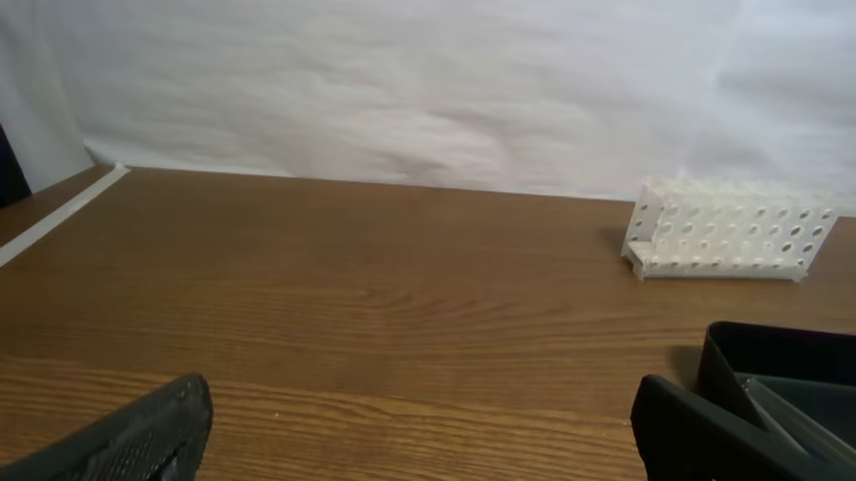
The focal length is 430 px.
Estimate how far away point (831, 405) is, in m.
0.308
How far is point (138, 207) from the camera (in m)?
0.554
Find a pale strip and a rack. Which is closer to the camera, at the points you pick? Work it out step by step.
Pale strip: at (60, 214), depth ≈ 53.3 cm
Rack: at (726, 230), depth ≈ 42.2 cm
Comparison: 42.2 < 53.3
Closer to the camera: rack
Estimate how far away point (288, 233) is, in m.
0.509
